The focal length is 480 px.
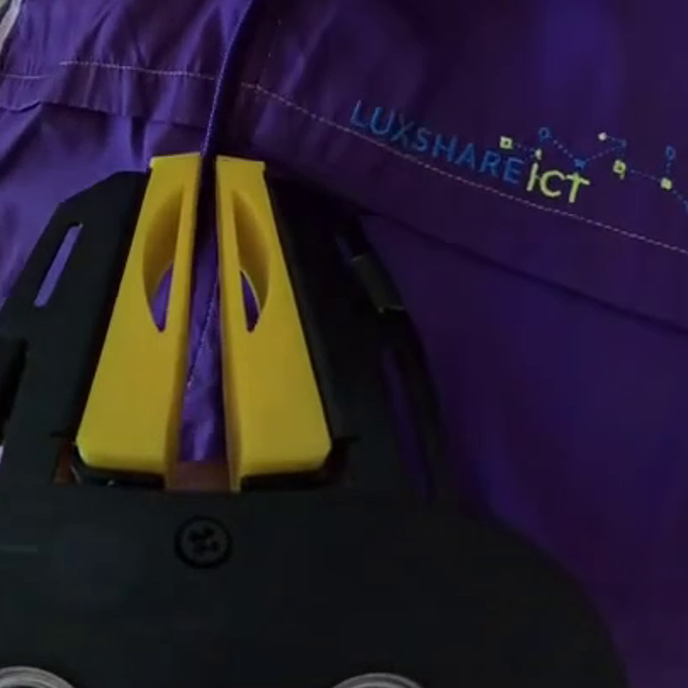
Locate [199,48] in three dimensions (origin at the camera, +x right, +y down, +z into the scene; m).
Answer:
(-0.064, -0.136, 0.185)

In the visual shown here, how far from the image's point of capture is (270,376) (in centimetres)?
7.6

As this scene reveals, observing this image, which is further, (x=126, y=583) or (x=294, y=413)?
(x=294, y=413)

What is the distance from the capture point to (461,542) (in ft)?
0.20

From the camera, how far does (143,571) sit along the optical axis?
50 mm

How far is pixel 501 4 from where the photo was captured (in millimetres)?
149

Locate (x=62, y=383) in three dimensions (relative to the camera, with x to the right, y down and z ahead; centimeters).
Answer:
(-4.1, 0.8, 6.5)

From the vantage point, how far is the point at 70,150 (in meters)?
0.22

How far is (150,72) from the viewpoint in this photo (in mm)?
192

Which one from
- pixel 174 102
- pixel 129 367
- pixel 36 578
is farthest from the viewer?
pixel 174 102

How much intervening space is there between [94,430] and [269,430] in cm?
2.5

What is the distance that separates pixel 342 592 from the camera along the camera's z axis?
55 mm

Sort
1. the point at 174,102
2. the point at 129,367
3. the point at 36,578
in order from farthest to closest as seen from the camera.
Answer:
1. the point at 174,102
2. the point at 129,367
3. the point at 36,578

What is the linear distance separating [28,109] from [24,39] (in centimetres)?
6.9

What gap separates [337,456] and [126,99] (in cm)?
21.3

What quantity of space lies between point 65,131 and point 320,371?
0.23 m

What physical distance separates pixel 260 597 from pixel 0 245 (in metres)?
0.30

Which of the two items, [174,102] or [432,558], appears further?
[174,102]

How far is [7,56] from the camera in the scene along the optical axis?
22.8 centimetres

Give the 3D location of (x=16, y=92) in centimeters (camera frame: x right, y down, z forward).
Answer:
(-21.2, -15.4, 22.7)

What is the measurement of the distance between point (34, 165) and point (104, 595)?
270 millimetres

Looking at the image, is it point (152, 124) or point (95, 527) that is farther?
point (152, 124)

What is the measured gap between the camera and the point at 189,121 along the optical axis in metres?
0.19
